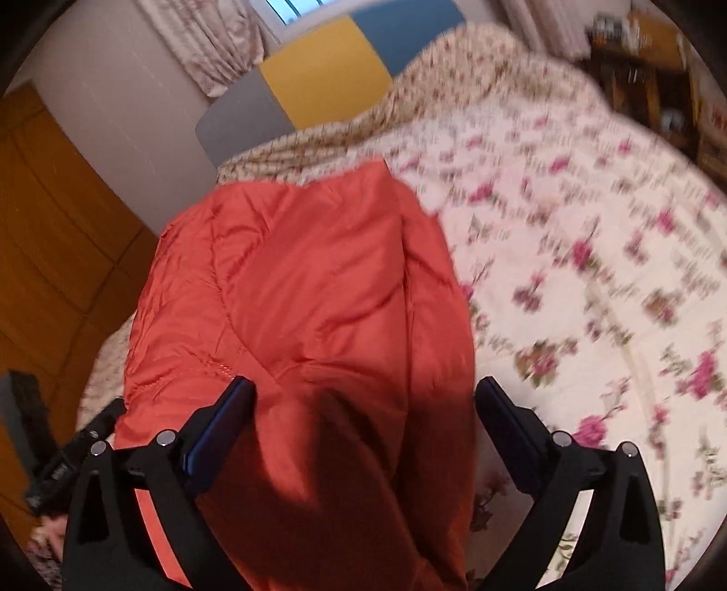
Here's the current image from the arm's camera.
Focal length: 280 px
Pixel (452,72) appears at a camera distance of 0.655 m.
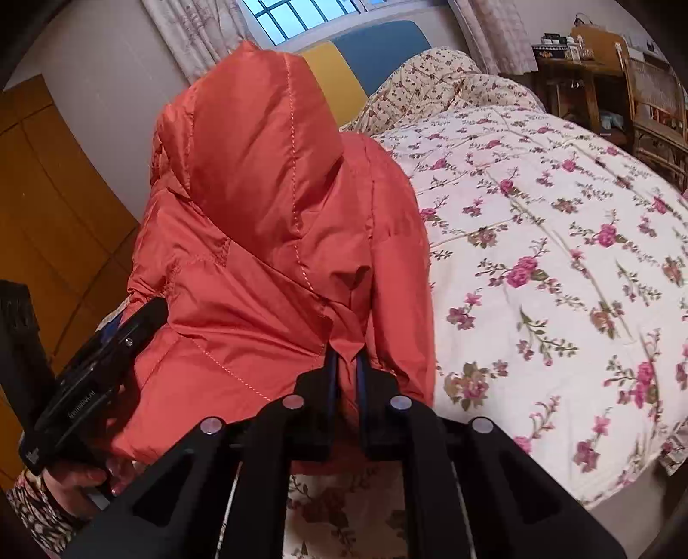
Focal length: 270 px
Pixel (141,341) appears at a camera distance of 0.122 m.
